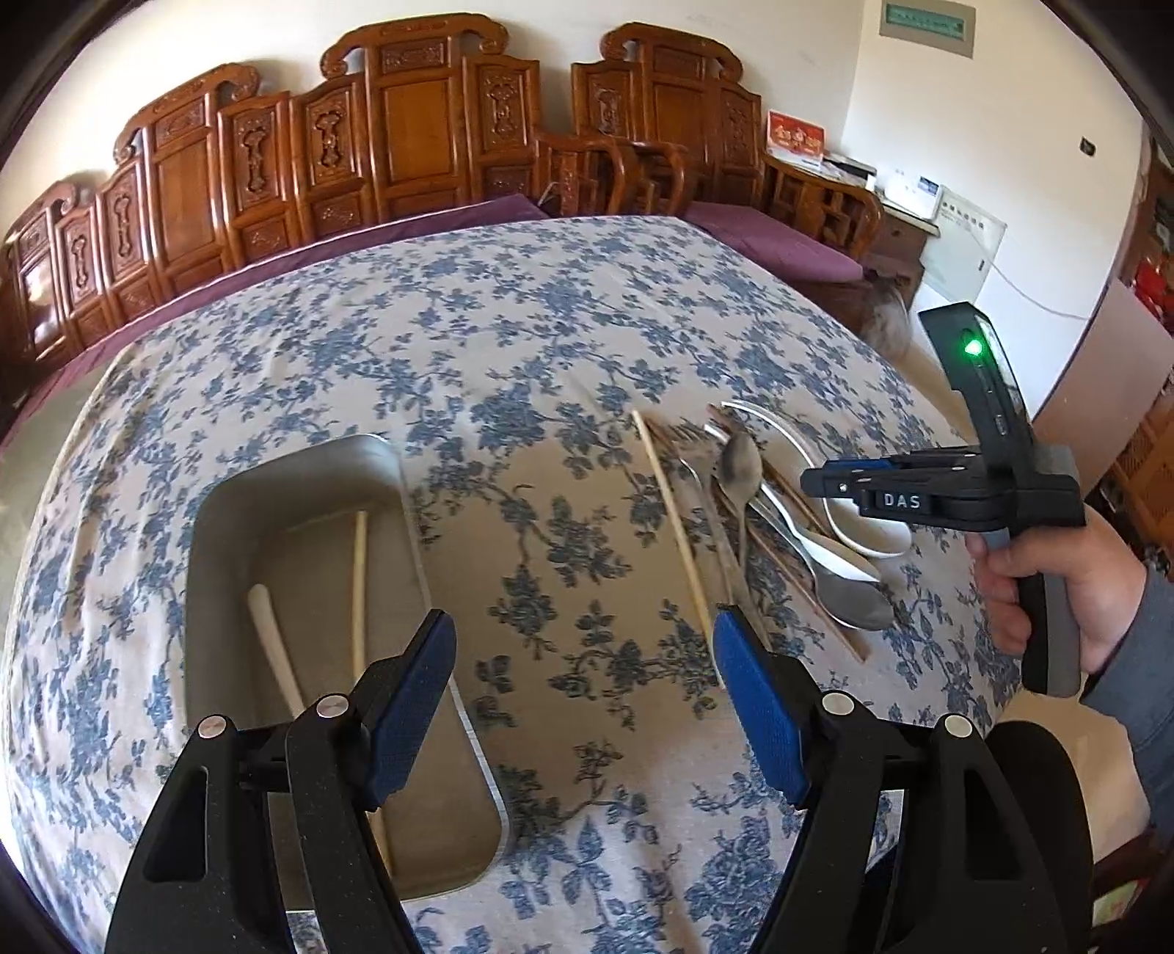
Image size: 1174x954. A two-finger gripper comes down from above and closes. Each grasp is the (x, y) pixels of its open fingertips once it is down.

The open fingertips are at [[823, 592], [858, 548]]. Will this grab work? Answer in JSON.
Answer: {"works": true}

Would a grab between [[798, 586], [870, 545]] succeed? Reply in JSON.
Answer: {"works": true}

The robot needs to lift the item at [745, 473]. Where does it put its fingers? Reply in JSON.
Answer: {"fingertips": [[812, 585], [854, 540]]}

